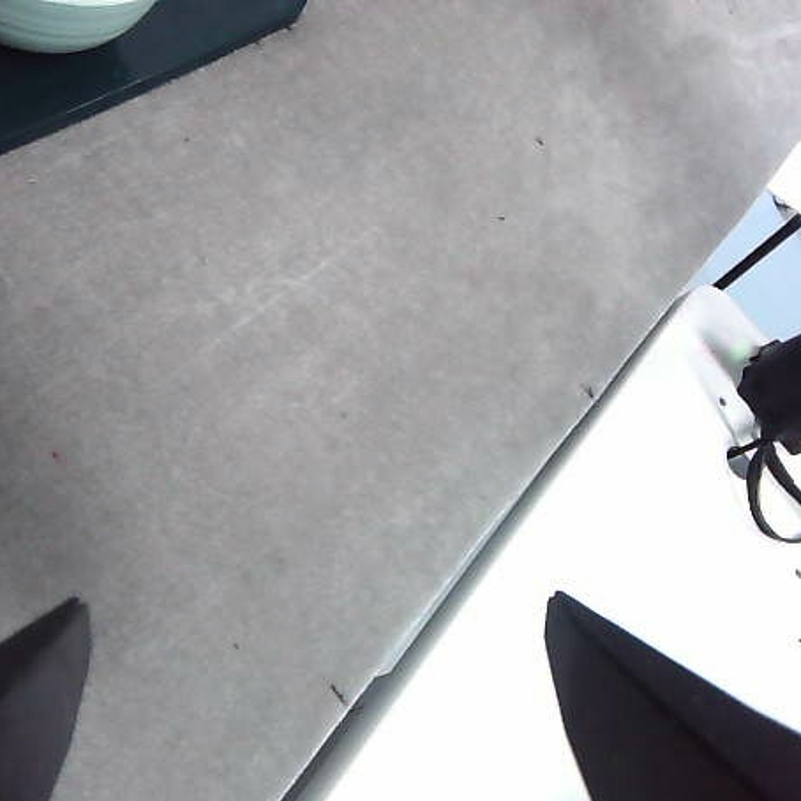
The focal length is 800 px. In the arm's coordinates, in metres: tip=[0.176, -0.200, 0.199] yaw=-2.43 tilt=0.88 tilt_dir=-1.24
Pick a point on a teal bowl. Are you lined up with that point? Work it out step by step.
Teal bowl: pixel (66, 36)
Where the gripper would land if lowered vertically: (113, 720)
Error right in the image: about -0.052 m
Error up in the image: about 0.240 m
Image right, in the arm's axes = (cos(yaw), sin(yaw)) = (cos(-2.43), sin(-2.43)) = (-0.757, -0.653)
Image up, in the arm's axes = (-sin(yaw), cos(yaw)) = (0.653, -0.757)
Move = error right * image right + error up * image up = -0.052 * (-0.757, -0.653) + 0.240 * (0.653, -0.757) = (0.196, -0.148) m
New position = tip + move = (0.176, -0.200) + (0.196, -0.148) = (0.372, -0.348) m
Distance to move = sqrt(0.196^2 + (-0.148)^2) = 0.246 m
Lined up (within 0.02 m)? 0.246 >= 0.02, so no
